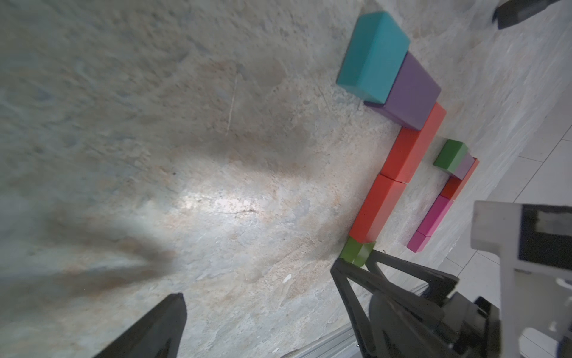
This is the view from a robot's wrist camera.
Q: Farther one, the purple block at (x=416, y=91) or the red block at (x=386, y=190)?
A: Farther: the red block
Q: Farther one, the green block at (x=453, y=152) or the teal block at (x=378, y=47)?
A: Farther: the green block
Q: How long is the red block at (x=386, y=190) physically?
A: Roughly 2.3 inches at its longest.
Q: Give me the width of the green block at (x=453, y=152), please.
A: 1.0 inches, roughly.
